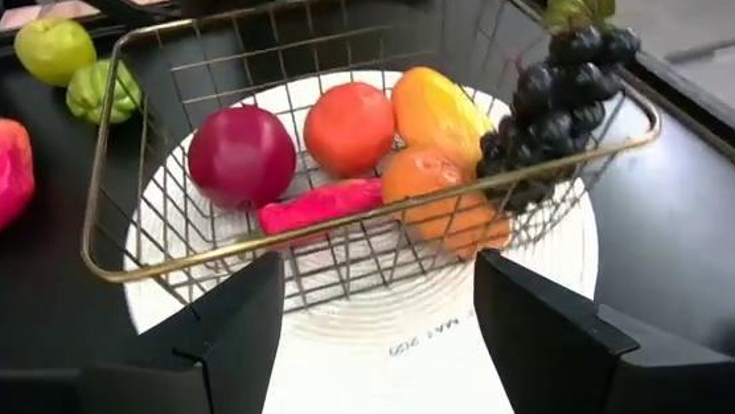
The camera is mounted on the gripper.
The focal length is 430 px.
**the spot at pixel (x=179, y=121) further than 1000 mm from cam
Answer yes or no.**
no

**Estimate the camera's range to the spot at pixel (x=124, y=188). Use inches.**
Close to 14.6 in.

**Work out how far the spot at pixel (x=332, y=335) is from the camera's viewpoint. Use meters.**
I'd estimate 0.277 m.

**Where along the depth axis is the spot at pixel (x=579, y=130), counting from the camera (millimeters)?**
Somewhere near 216 mm.

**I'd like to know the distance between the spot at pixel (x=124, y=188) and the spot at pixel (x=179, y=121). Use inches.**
Straight line: 3.8 in.

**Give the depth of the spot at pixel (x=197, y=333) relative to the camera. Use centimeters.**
About 6.4 cm.

